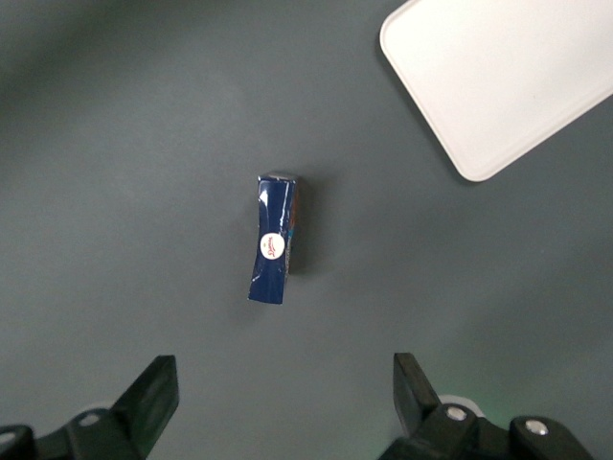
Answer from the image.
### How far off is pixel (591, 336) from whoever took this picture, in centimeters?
48.7 cm

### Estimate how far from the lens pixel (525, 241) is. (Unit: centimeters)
45.4 cm

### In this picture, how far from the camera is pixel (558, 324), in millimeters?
481 mm

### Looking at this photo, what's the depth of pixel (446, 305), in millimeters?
473 mm

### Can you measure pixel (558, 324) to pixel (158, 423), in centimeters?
51.8 cm

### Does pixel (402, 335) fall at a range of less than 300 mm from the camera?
nope

